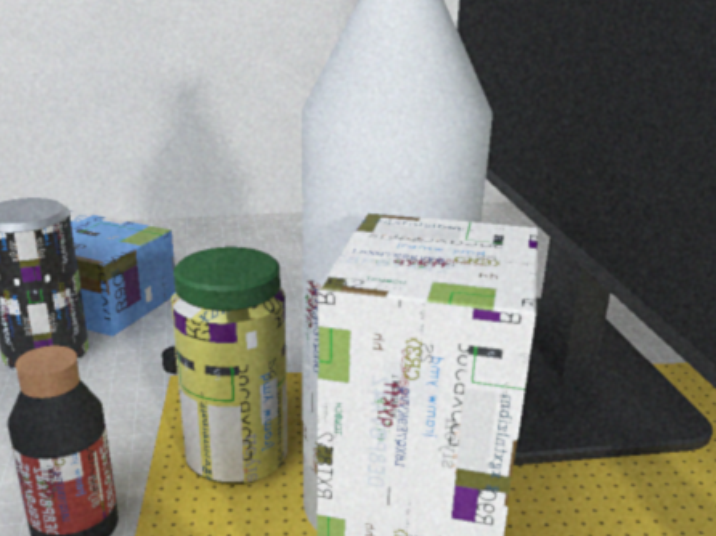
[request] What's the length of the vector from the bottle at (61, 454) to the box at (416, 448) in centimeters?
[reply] 20.7 cm.
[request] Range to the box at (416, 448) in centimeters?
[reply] 27.6 cm.
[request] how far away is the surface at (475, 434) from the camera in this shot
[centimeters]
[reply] 26.9 cm.
